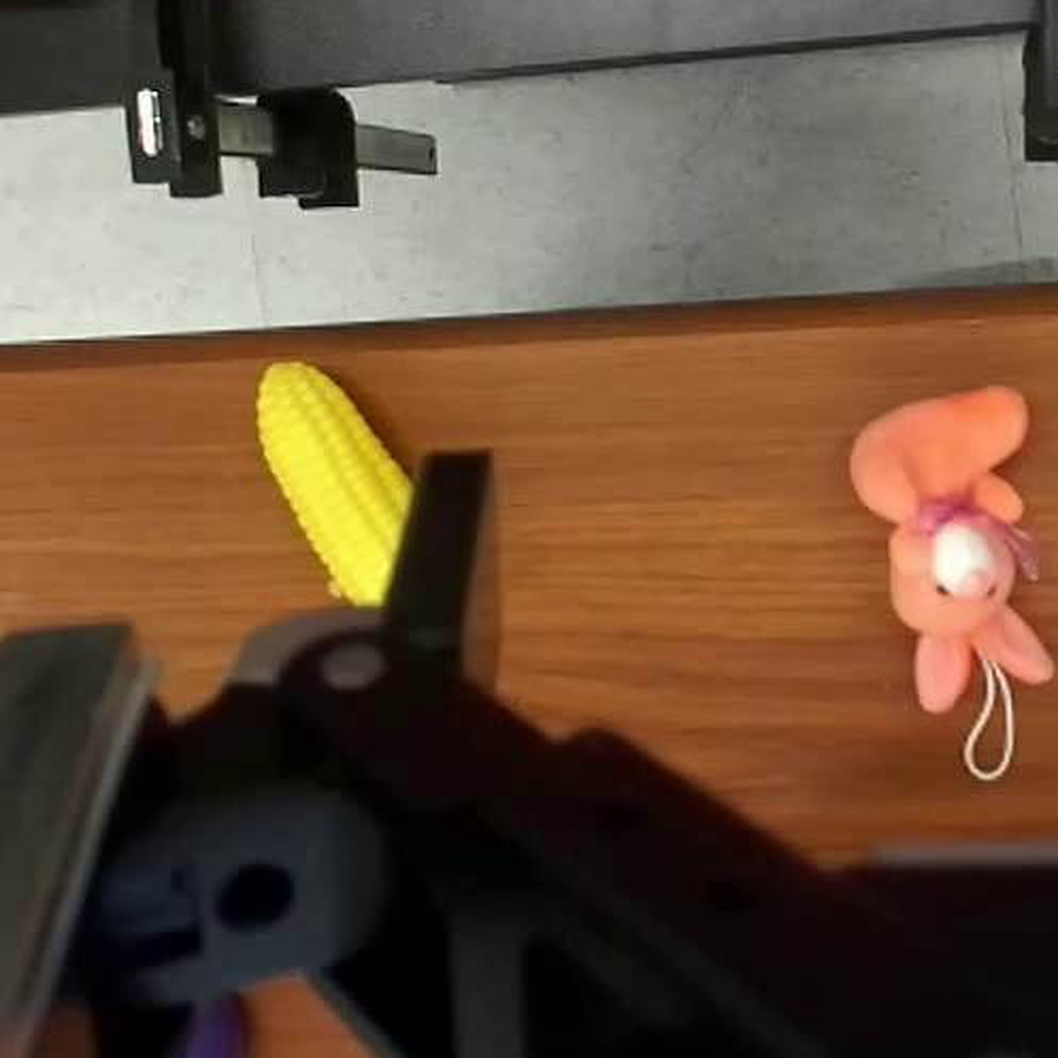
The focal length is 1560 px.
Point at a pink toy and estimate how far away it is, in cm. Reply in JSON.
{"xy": [935, 445], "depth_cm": 41.4}
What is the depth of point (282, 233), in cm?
138.9
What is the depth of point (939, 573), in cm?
40.8
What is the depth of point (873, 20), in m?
0.452
